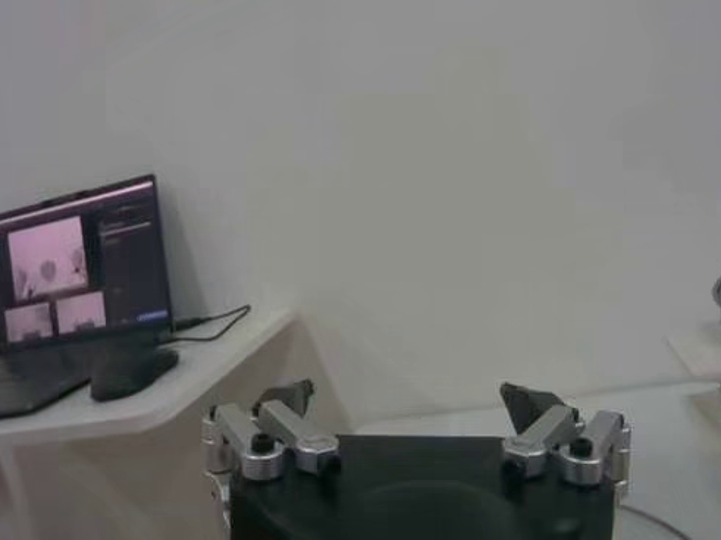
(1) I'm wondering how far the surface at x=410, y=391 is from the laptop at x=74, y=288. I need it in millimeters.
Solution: 594 millimeters.
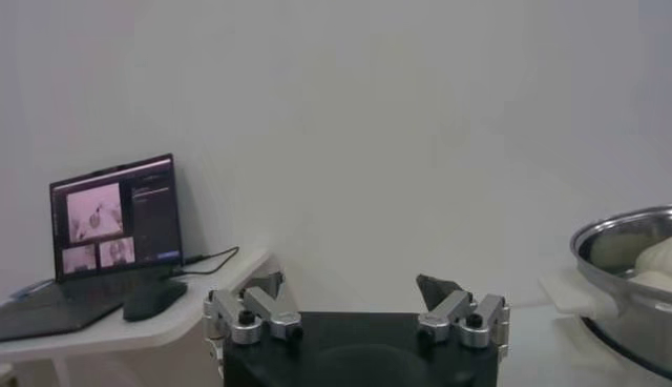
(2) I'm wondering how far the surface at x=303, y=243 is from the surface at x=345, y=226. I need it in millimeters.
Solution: 103 millimeters.
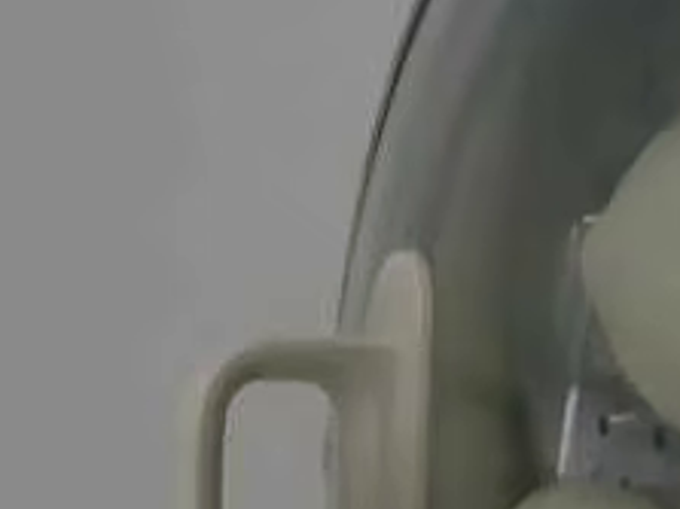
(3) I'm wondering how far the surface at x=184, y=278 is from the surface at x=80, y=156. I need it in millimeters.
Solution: 87 millimeters.
